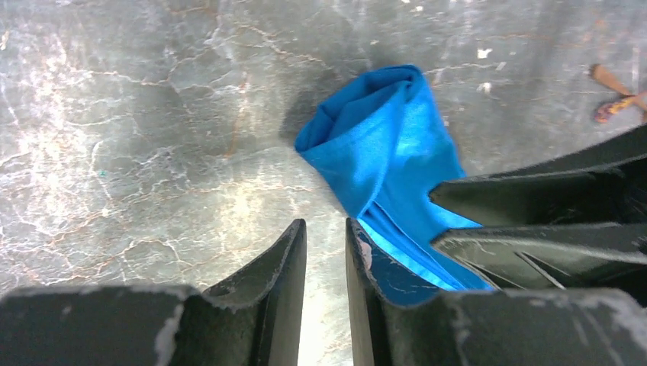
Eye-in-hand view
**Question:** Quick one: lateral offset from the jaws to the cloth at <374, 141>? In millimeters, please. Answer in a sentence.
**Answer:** Relative to the jaws, the side-to-side position of the cloth is 24 mm right.

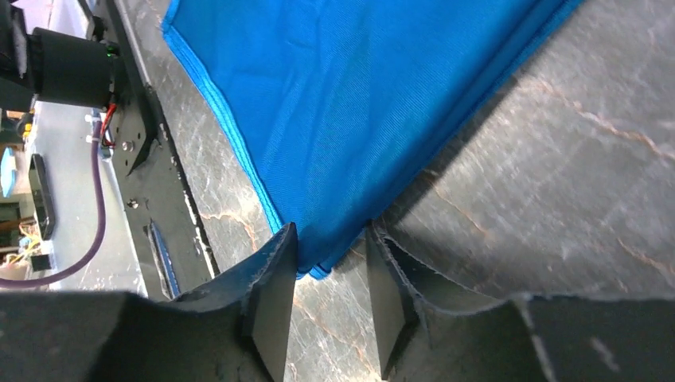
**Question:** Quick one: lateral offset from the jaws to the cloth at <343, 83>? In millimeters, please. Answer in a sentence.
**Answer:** Relative to the jaws, the side-to-side position of the cloth at <343, 83> is 5 mm right.

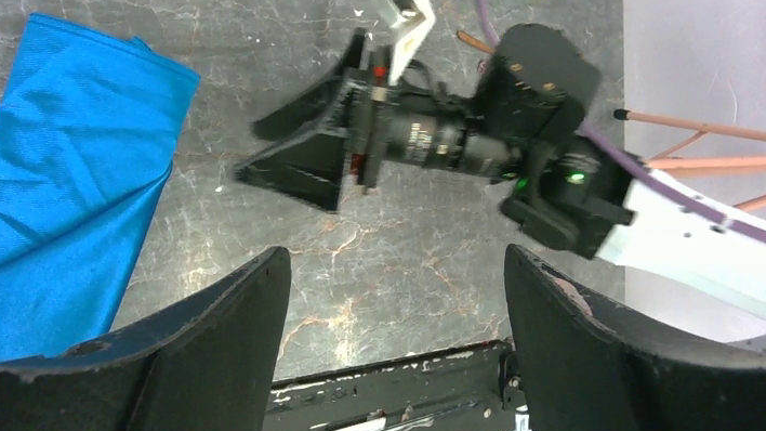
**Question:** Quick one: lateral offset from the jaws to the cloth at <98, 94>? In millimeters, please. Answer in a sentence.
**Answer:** Relative to the jaws, the side-to-side position of the cloth is 197 mm left.

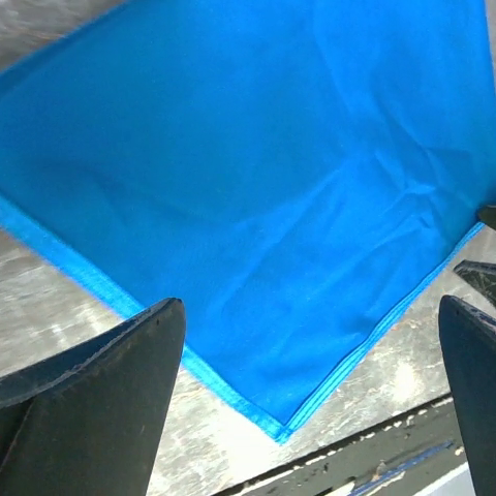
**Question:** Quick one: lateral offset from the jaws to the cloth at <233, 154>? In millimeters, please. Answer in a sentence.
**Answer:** Relative to the jaws, the side-to-side position of the cloth is 33 mm left.

